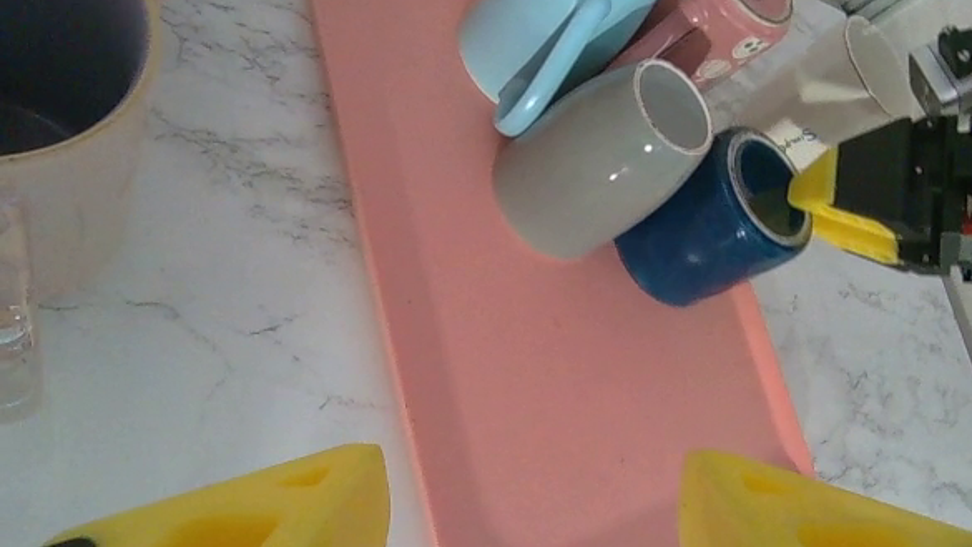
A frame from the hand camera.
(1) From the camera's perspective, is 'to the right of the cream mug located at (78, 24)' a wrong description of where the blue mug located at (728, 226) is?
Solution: no
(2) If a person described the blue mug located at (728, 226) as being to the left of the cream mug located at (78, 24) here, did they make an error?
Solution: yes
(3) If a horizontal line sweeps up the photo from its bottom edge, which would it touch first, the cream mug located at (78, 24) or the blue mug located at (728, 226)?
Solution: the blue mug
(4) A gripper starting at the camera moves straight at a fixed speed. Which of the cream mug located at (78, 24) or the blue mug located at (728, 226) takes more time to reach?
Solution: the blue mug
